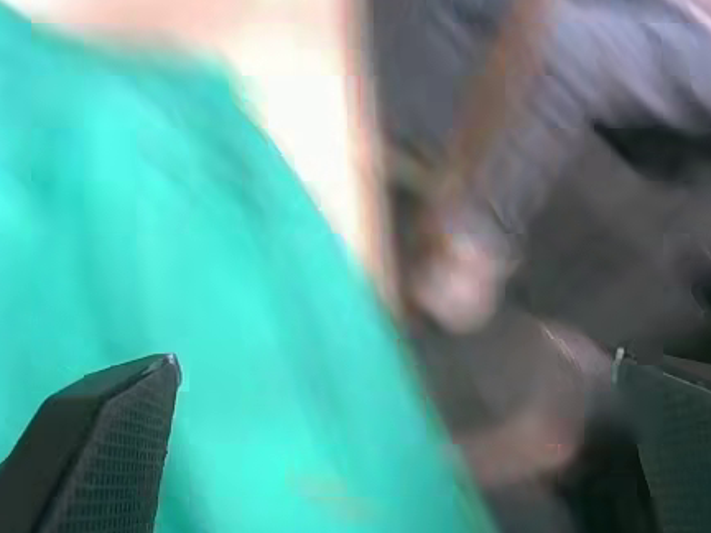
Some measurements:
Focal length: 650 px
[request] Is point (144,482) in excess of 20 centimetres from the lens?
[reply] no
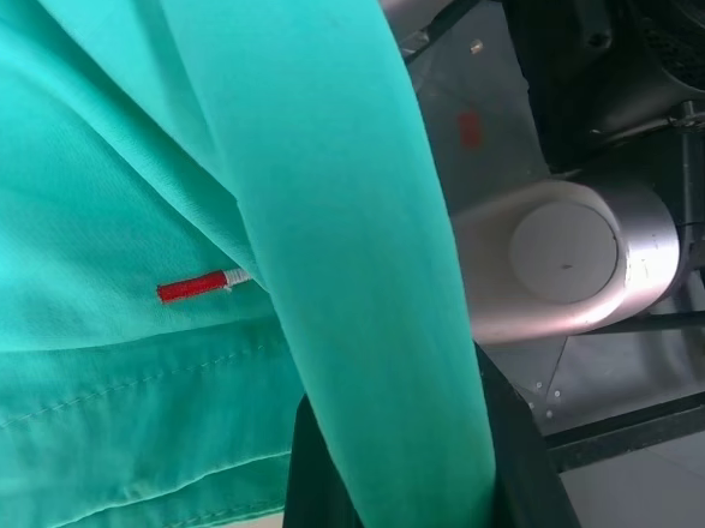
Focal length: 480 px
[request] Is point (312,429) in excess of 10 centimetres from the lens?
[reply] no
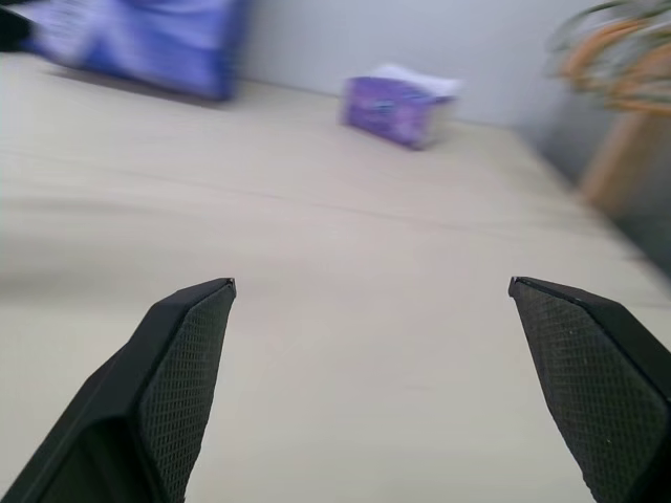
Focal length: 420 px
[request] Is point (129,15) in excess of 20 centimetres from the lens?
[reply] yes
